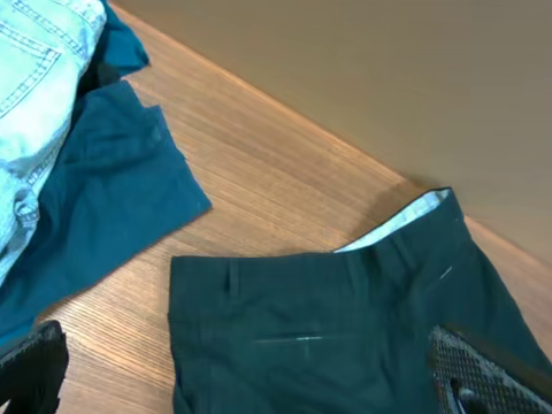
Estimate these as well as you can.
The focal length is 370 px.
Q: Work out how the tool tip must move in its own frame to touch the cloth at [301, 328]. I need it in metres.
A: The fingertips will meet the cloth at [301, 328] after a gripper-frame move of 0.057 metres right, 0.230 metres down and 0.242 metres forward.
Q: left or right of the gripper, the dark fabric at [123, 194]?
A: left
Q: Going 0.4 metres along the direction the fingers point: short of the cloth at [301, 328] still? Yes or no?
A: no
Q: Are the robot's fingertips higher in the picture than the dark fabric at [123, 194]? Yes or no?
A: No.
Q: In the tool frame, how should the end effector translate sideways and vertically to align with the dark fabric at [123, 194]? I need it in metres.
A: It's 0.134 metres left and 0.089 metres down in the gripper's frame.
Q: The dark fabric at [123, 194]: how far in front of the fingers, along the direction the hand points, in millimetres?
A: Roughly 288 millimetres ahead of the tips.
